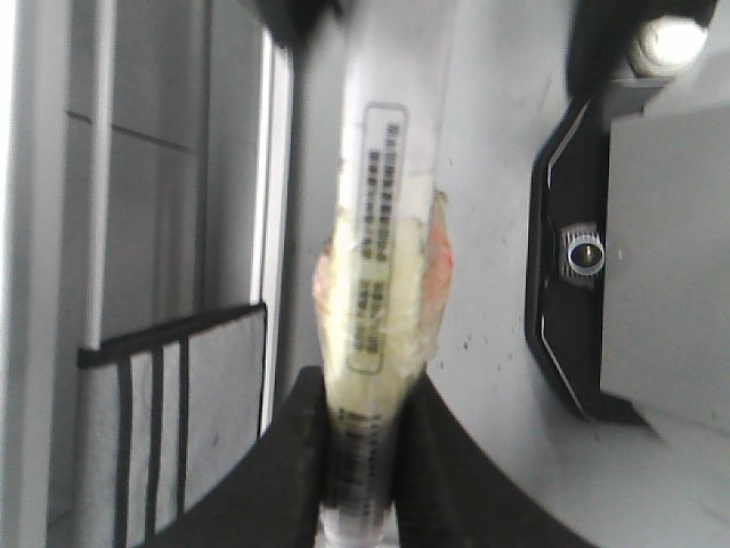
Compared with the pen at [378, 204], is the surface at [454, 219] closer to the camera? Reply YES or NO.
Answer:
NO
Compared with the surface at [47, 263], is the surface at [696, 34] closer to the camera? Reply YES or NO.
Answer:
NO
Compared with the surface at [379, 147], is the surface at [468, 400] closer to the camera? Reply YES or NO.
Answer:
NO
